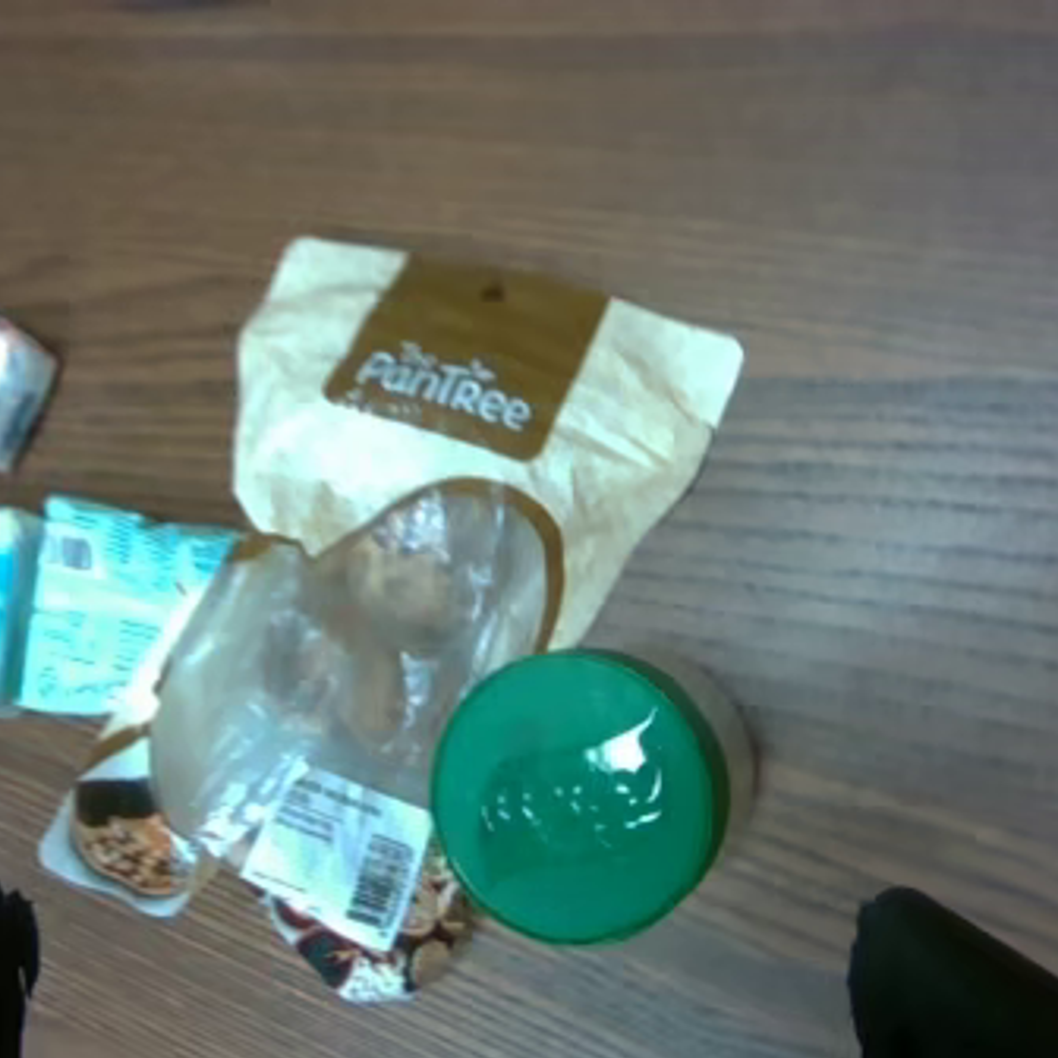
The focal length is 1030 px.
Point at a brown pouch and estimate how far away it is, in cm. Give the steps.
Location: (473, 398)
Edges: (233, 863), (533, 274)
Size in the image = √((533 − 233)² + (863 − 274)²) = 661 px
Physical size ≈ 19.5 cm
Depth = focal length × physical size / size in the image = 1030 × 19.5 / 661 = 30.4 cm
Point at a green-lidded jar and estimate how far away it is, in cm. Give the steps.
Location: (587, 798)
Edges: (514, 926), (646, 661)
Size in the image = √((646 − 514)² + (926 − 661)²) = 296 px
Physical size ≈ 6.7 cm
Depth = focal length × physical size / size in the image = 1030 × 6.7 / 296 = 23.3 cm
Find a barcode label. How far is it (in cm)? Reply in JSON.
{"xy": [332, 848], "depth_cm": 27.7}
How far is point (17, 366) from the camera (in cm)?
38.2
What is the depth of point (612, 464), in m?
0.30
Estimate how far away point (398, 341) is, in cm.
31.0
